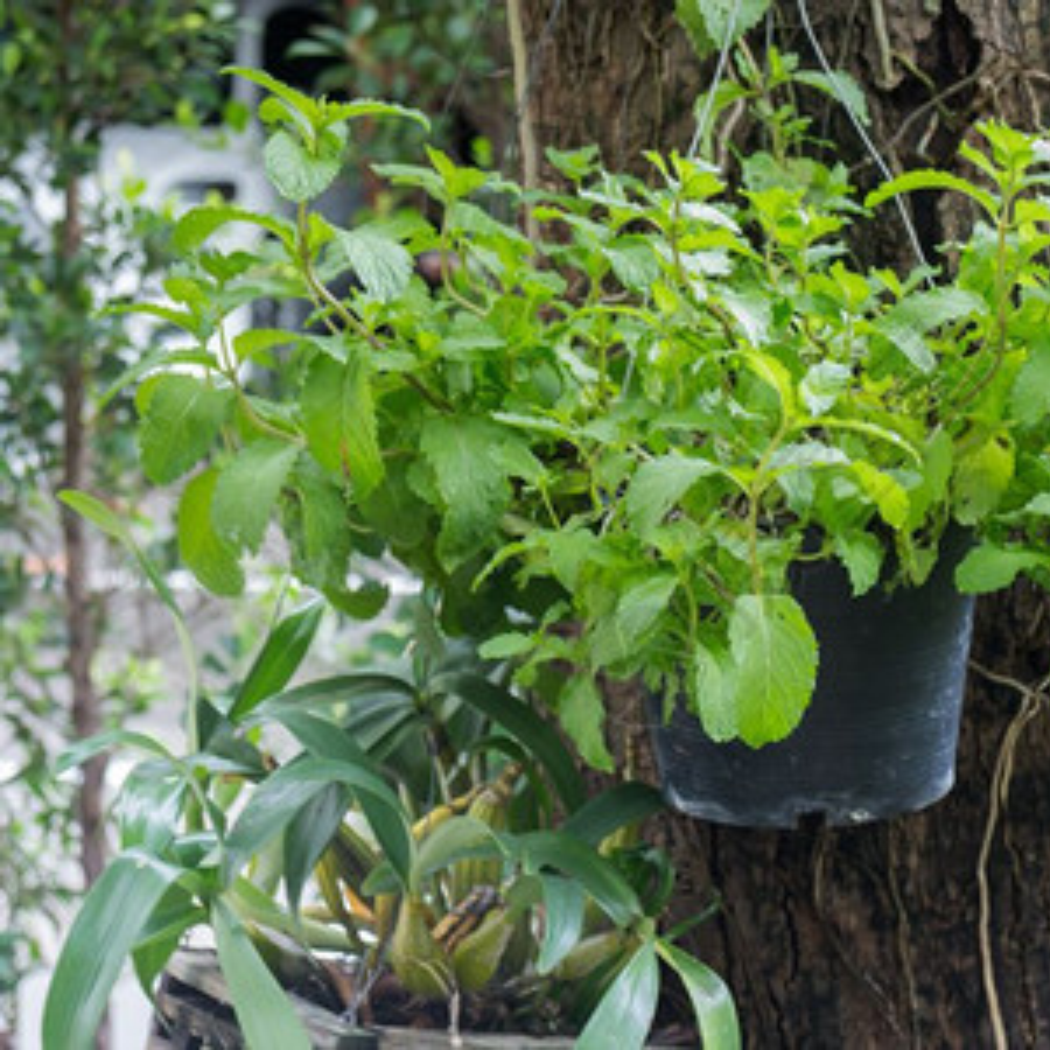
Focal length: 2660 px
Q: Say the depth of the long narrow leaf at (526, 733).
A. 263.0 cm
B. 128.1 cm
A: B.
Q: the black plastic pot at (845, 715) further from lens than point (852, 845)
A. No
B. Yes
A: A.
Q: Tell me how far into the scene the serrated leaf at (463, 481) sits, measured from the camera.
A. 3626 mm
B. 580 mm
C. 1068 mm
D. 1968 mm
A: C.
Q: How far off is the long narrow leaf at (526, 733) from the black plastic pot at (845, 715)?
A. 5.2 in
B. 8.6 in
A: B.
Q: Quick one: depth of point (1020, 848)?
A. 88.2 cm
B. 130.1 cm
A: B.
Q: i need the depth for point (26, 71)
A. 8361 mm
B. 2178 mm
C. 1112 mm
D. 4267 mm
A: B.
